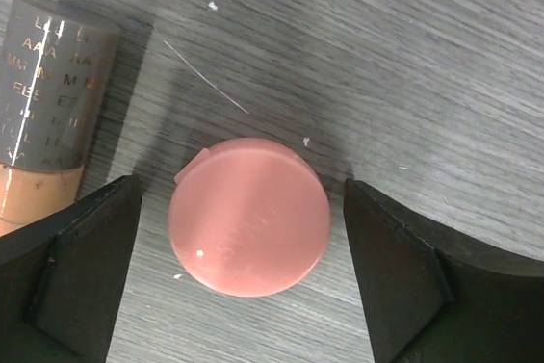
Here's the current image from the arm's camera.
Can you measure the tan tube at (x=62, y=41) to the pink round compact at (x=248, y=213)?
a) 16.8 inches
b) 5.3 inches
c) 9.4 inches
d) 3.0 inches
d) 3.0 inches
How far should the jaws open to grab the pink round compact at (x=248, y=213)?
a) 2.1 inches
b) 4.4 inches
c) 9.4 inches
a) 2.1 inches
For the tan tube at (x=62, y=41) and the pink round compact at (x=248, y=213), which is farther from the camera?
a) the pink round compact
b) the tan tube
a) the pink round compact
